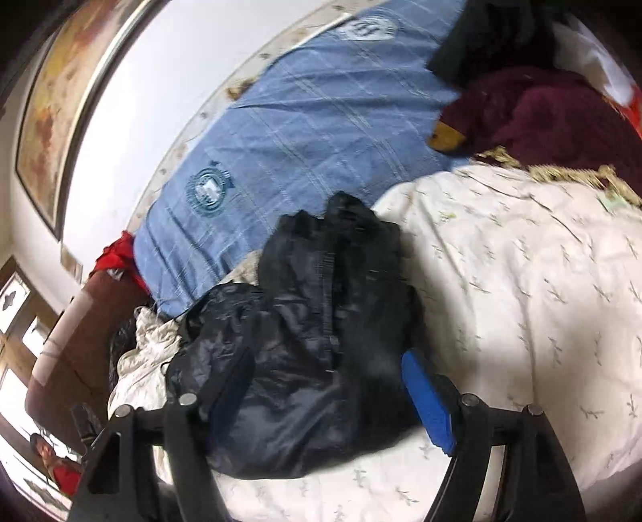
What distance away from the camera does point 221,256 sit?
619 mm

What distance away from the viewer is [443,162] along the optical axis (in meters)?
0.398

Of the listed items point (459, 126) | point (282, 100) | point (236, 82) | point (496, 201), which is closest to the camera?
point (496, 201)

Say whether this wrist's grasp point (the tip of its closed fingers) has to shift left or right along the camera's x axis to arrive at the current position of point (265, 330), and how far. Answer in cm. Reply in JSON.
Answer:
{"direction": "left", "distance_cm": 6.3}

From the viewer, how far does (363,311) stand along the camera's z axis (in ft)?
0.668

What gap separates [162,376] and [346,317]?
27.30 inches

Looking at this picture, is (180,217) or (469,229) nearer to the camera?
(469,229)

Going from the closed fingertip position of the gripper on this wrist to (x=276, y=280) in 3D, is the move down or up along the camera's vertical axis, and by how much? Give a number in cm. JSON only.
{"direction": "up", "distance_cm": 3.8}

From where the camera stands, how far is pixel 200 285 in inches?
26.77

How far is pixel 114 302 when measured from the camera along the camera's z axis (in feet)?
2.436

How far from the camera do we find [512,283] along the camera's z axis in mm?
185

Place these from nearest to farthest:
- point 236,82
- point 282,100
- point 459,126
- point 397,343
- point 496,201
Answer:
point 397,343
point 496,201
point 459,126
point 282,100
point 236,82

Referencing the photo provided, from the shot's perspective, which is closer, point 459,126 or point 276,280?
point 276,280

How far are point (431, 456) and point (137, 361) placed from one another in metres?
0.866

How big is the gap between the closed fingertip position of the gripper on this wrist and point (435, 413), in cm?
6.9

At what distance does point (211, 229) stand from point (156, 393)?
51.0cm

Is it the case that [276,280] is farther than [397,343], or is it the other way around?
[276,280]

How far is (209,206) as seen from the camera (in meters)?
0.581

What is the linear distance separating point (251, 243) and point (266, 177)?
0.546ft

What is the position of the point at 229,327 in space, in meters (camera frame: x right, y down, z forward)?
(-0.127, 0.060, 0.306)

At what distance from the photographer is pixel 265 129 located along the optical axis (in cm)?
46.7

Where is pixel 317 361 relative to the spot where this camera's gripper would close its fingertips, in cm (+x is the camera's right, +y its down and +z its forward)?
(-0.8, 3.0, 7.0)

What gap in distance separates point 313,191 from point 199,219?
1.110ft

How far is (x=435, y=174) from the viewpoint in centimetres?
41.1

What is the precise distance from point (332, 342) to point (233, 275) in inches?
12.12

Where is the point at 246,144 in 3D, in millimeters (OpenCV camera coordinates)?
(-185, -320, 491)

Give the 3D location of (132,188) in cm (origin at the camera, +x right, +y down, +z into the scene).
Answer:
(-89.2, -43.1, 81.6)
